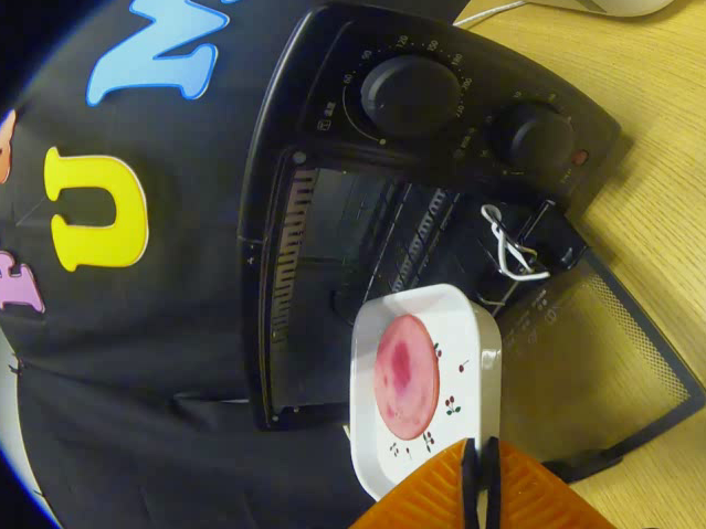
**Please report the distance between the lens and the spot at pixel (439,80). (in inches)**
4.3 inches

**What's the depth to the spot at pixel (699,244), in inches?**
4.2 inches

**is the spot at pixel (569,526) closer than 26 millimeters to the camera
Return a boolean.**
False

